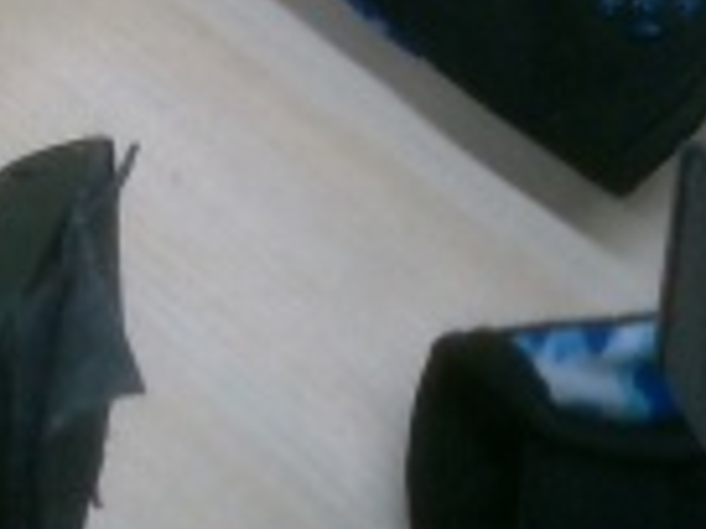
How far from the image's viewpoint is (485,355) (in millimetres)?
156

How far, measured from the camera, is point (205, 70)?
201mm

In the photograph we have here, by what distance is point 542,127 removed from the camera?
0.600ft

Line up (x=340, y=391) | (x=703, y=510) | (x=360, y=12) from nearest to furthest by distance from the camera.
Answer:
(x=703, y=510)
(x=340, y=391)
(x=360, y=12)

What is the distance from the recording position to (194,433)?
17.1 cm

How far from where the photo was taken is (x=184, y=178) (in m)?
0.191

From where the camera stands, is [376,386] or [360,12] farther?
[360,12]

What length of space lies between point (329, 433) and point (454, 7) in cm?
7.4

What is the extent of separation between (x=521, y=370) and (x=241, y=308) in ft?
0.159

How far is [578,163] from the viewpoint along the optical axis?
182 mm

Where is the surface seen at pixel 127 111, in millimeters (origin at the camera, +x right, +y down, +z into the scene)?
(-40, -27, 197)

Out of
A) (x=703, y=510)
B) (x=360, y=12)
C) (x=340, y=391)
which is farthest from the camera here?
(x=360, y=12)

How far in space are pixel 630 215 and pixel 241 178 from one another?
65mm

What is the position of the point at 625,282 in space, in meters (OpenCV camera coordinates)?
(0.043, 0.002, 0.182)

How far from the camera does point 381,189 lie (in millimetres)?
190

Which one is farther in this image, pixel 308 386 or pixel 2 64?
pixel 2 64

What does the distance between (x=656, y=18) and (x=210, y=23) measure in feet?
0.260

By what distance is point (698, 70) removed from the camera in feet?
0.596

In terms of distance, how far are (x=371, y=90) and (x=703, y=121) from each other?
5.7 centimetres

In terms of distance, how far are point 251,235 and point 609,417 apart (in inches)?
2.59

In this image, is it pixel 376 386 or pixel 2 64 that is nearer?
pixel 376 386

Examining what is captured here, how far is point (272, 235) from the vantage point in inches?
7.32

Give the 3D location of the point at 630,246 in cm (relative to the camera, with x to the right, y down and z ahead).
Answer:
(4.4, -0.3, 18.5)
